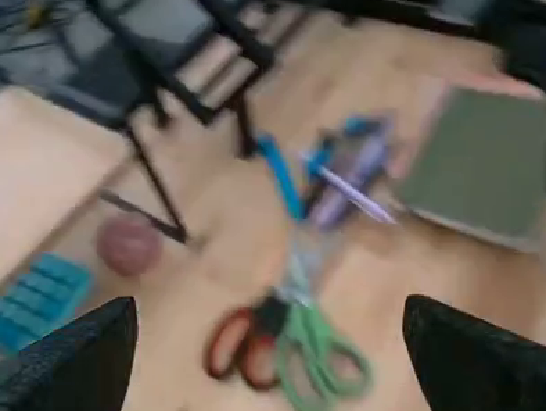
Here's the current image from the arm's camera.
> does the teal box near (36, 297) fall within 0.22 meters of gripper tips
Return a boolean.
false
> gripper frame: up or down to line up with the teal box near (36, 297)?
down
